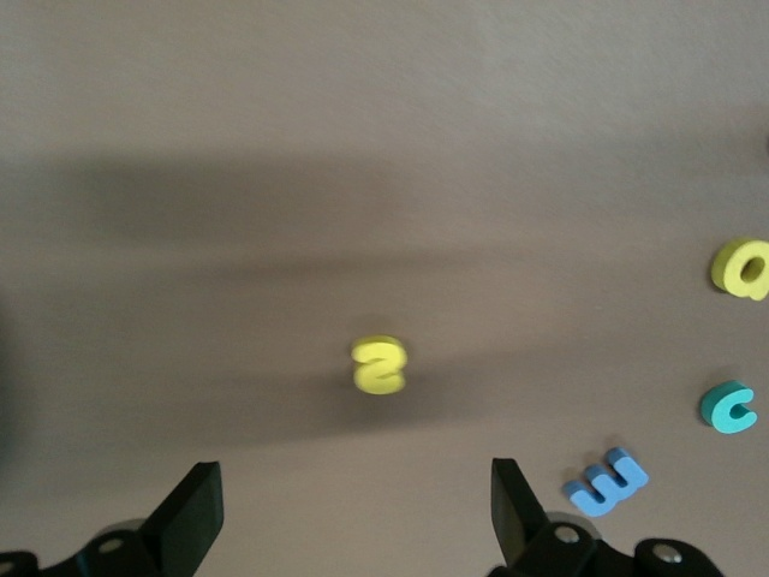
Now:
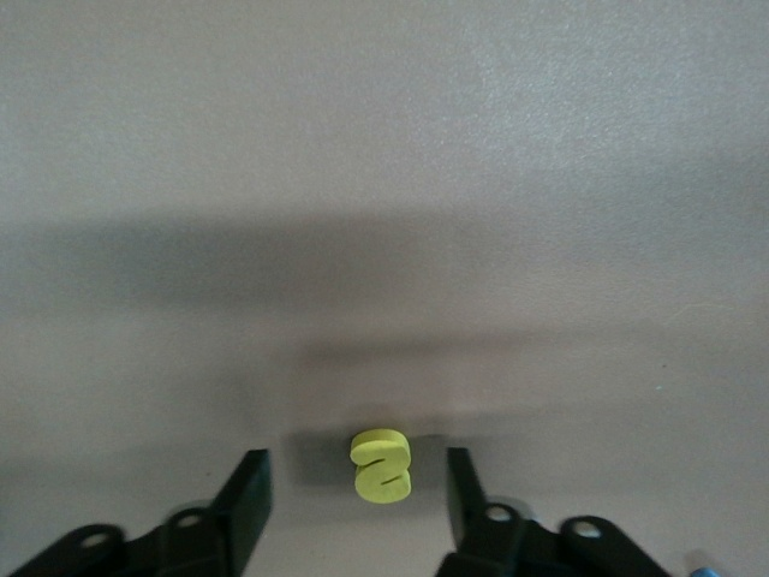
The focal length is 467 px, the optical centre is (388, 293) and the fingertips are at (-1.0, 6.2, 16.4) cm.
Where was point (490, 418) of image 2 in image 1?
[470, 329]
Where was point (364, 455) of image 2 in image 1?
[363, 354]
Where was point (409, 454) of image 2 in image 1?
[404, 355]
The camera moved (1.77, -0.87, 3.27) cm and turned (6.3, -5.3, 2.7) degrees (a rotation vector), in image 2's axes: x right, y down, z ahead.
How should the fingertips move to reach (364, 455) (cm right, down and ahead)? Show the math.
Match in image 1: (363, 354)
Lens distortion: small
With the camera's turn undone = (363, 354) rotated by (-6.3, 5.3, -2.7) degrees = (410, 407)
Parallax in y = 407 − 455 = -48 px
Pixels from centre = 407 − 293 = 114 px
Depth = (focal length × move down − pixels from centre × move ahead) / parallax = (467 × (-0.87) − 114 × 3.27) / (-48) = (-406.29 − 372.78) / (-48) = -779.07 / (-48) = 16.2 cm
Right of the camera = (x − centre x) × depth / focal length = (364 − 388) × 16.2 / 467 = -0.8 cm
Down from the camera = (y − centre y) × depth / focal length = (455 − 293) × 16.2 / 467 = 5.6 cm
Offset = (right, down, depth) − fingertips = (-0.8, 5.6, 16.2) − (-1.0, 6.2, 16.4) = (0.2, -0.6, -0.2) cm
Between the fingers? yes
